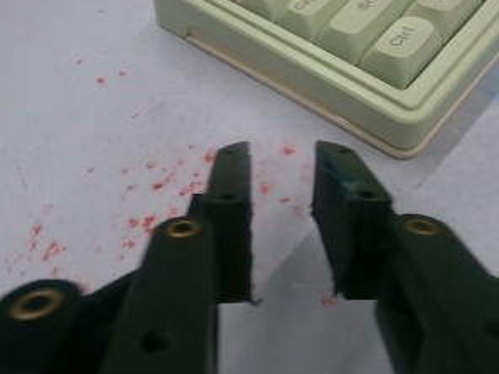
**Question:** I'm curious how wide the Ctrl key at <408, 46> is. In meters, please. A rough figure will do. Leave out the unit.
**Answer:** 0.02

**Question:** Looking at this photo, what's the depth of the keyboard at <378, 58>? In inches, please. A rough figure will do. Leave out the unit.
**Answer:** 5

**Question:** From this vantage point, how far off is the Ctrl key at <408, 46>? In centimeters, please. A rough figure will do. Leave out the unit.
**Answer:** 11

